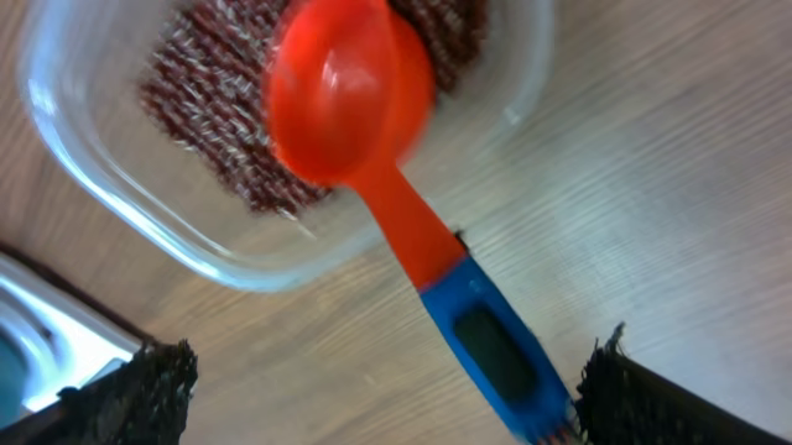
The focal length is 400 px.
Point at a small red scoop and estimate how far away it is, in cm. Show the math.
Location: (350, 80)
Endpoints: (280, 160), (417, 135)
Size in pixels = sqrt((417 - 280)^2 + (160 - 135)^2) = 139 px
Physical size: about 4.7 cm
Depth = focal length * physical size / size in pixels = 400 * 4.7 / 139 = 13.5 cm
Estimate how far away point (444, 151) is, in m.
0.200
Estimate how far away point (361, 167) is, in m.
0.129
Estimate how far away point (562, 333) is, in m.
0.252
